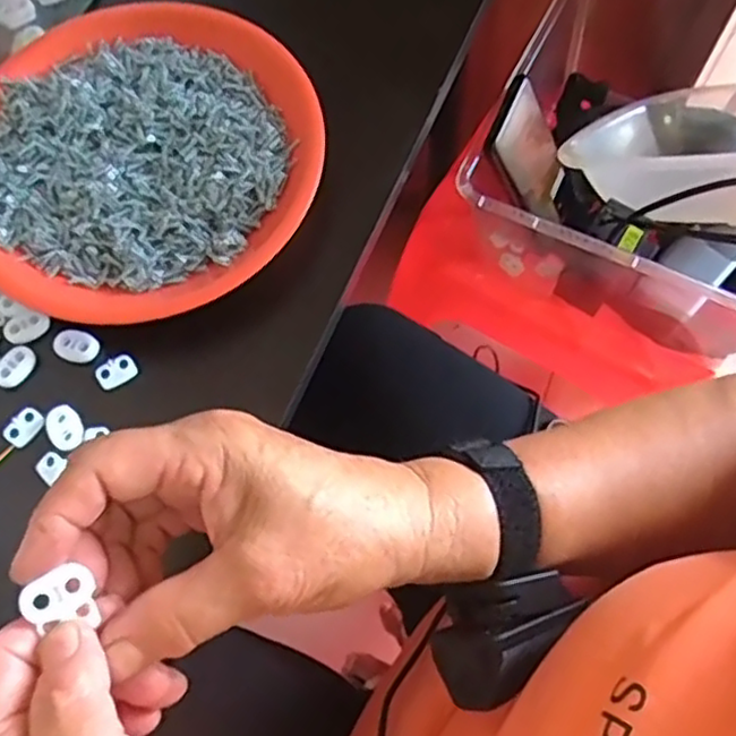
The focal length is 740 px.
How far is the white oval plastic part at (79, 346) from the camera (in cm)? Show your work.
Edges: (52, 346), (100, 346)
Real span ~ 2.4 cm
Span in pixels = 100 - 52 = 48 px
Depth = focal length * real span / span in pixels = 740 * 2.4 / 48 = 37.0 cm
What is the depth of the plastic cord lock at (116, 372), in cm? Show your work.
Edges: (97, 381), (135, 361)
Real span ~ 2.2 cm
Span in pixels = sqrt((135 - 97)**2 + (381 - 361)**2) = 43 px
Depth = focal length * real span / span in pixels = 740 * 2.2 / 43 = 37.9 cm
